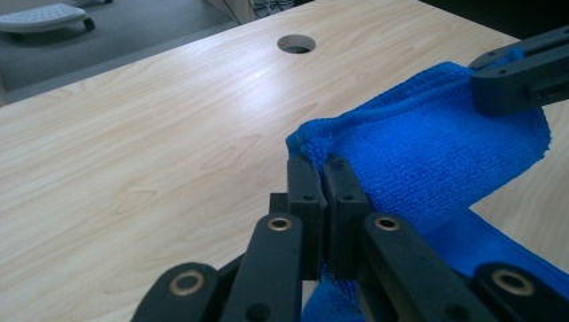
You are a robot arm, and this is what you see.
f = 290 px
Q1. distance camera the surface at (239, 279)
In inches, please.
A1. Approx. 2.1 inches.

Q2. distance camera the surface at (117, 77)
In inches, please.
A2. Approx. 12.6 inches.

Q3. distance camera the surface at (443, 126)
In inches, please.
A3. Approx. 4.9 inches.

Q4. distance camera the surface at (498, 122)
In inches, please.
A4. Approx. 5.0 inches.

